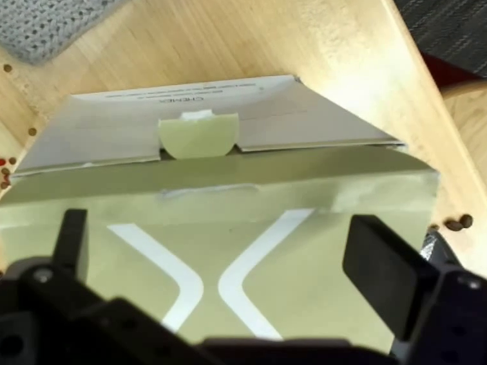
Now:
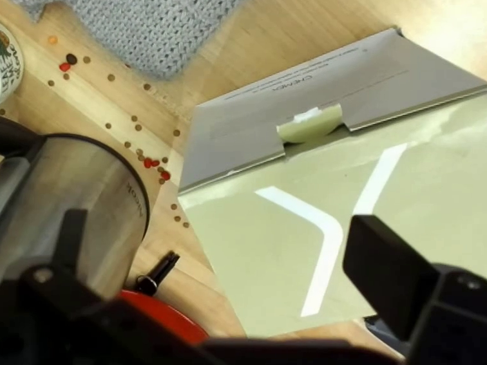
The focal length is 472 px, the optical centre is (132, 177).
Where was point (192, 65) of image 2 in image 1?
[66, 56]
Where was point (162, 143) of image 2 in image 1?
[13, 139]
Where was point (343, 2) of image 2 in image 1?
[237, 30]
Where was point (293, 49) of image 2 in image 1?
[178, 67]
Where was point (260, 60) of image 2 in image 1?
[142, 70]
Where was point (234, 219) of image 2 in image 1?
hidden
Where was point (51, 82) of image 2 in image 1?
out of view
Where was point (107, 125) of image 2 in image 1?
out of view
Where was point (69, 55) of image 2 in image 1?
out of view
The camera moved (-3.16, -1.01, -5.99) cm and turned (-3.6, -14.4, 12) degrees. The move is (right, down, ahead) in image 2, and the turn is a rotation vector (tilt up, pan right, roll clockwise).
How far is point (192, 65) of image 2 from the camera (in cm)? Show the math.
Match in image 1: (66, 56)
Lens distortion: small
Without the rotation = (66, 56) rotated by (3.6, 14.4, -12) degrees = (157, 29)
Disparity in y = 29 − 65 = -36 px
Pixels from centre = 29 − 177 = -148 px
Depth = (focal length × move down − pixels from centre × move ahead) / disparity = (472 × (-1.01) − (-148) × (-5.99)) / (-36) = (-476.72 − 886.52) / (-36) = -1363.24 / (-36) = 37.9 cm
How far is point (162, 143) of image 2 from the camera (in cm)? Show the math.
Match in image 1: (13, 139)
Lens distortion: small
Without the rotation = (13, 139) rotated by (3.6, 14.4, -12) degrees = (125, 123)
Disparity in x = 125 − 162 = -37 px
Pixels from centre = 125 − 132 = -7 px
Depth = (focal length × move right − pixels from centre × move ahead) / disparity = (472 × (-3.16) − (-7) × (-5.99)) / (-37) = (-1491.52 − 41.93) / (-37) = -1533.45 / (-37) = 41.4 cm
